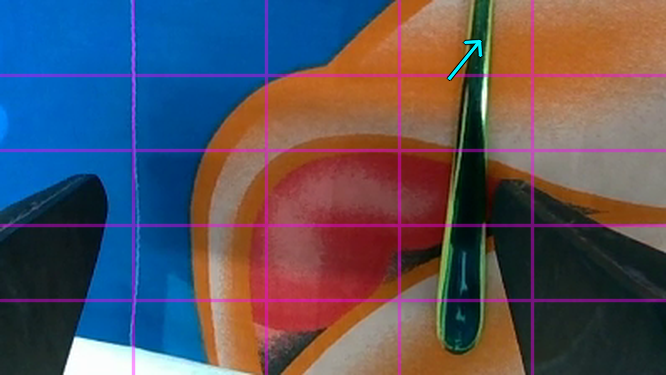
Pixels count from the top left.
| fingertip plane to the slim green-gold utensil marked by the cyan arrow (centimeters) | 2.0 |
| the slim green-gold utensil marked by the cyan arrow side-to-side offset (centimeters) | 3.9 right |
